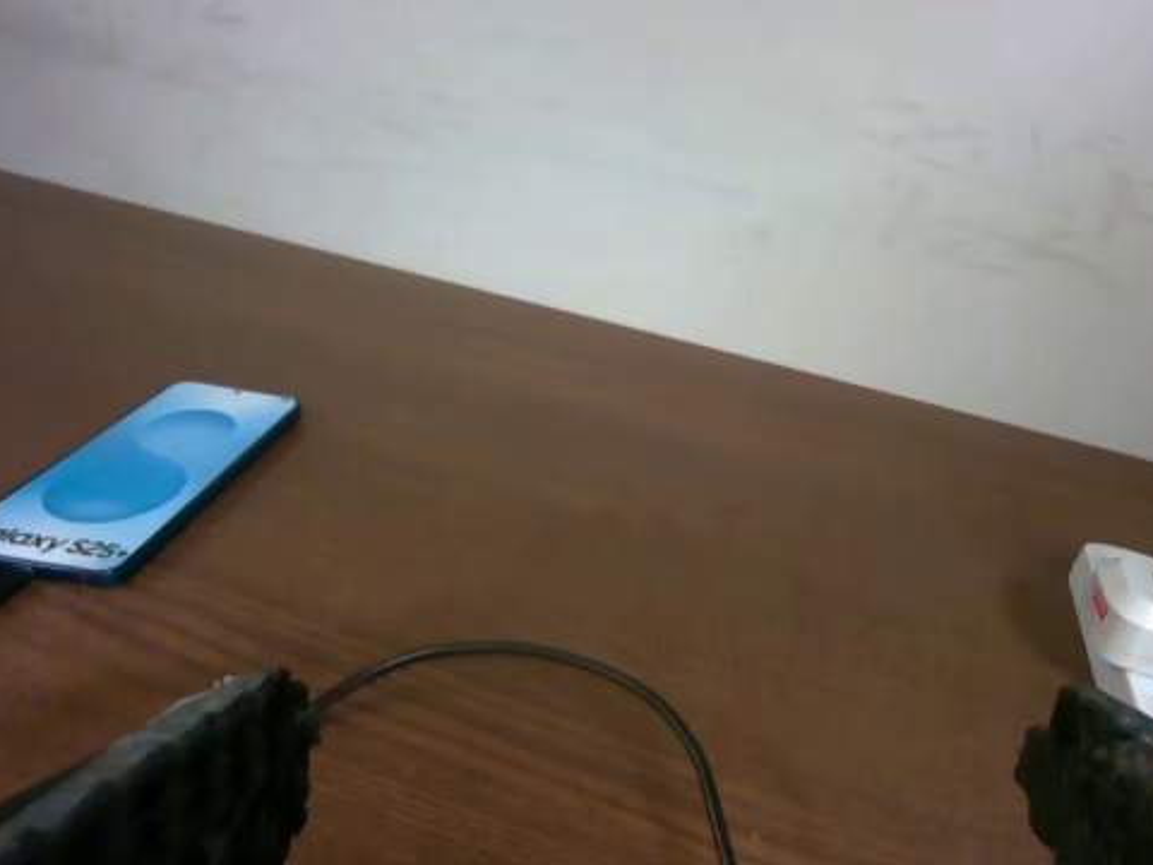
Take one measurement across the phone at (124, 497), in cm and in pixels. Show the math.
True span ~ 15.4 cm
Opposite edges: (19, 568), (277, 396)
Apparent span = sqrt((277 - 19)**2 + (568 - 396)**2) = 310 px
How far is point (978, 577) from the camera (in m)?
0.426
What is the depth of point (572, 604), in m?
0.356
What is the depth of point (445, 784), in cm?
26.8
